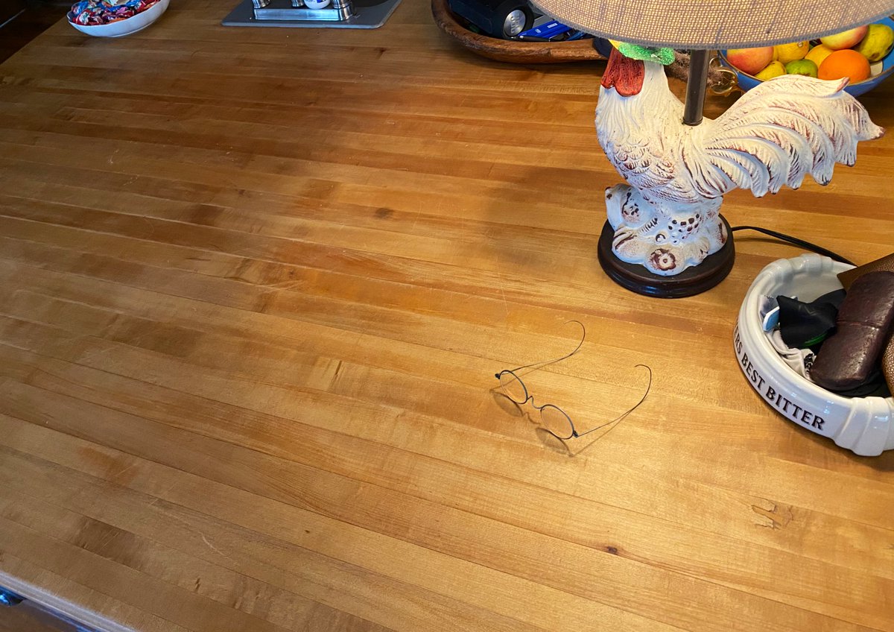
Input: Would the wire-rimmed eyeglasses go between two walls 16 cm apart? Yes or no?
Output: yes
Input: Before the grasp: does the round wooden lamp base fit within a 5.7 cm grip aperture? Yes or no?
Output: no
Input: Let me know the depth of the white rooster figurine.
Output: 92.4 cm
